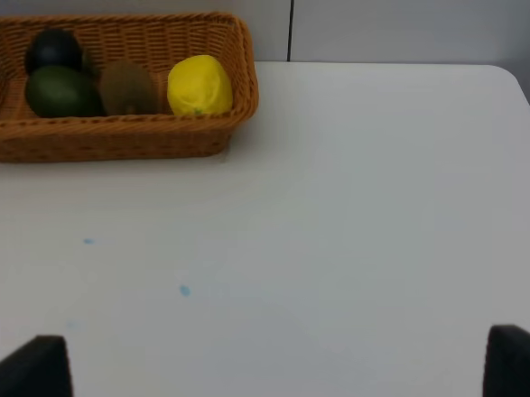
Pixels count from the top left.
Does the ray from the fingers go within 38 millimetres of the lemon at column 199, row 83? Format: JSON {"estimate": false}
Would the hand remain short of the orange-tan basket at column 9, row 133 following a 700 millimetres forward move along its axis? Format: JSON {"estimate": false}
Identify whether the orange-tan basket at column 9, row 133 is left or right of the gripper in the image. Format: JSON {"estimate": "left"}
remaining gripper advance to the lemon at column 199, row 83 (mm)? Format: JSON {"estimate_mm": 374}
